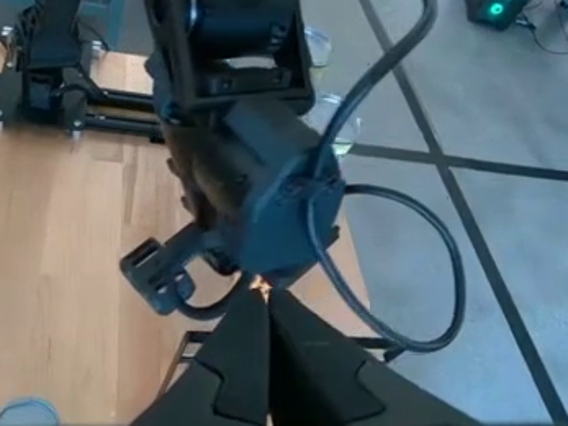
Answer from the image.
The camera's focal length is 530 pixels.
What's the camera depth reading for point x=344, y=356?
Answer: 0.08m.
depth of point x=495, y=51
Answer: 3.41m.
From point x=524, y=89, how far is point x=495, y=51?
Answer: 0.36m.
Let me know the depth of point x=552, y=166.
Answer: 2.78m.
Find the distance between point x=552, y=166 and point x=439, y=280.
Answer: 1.16m.
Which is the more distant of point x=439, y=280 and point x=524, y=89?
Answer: Point x=524, y=89.
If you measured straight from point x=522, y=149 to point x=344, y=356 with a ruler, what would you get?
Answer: 2.97m.
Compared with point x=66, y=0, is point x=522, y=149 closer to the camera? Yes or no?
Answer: No.
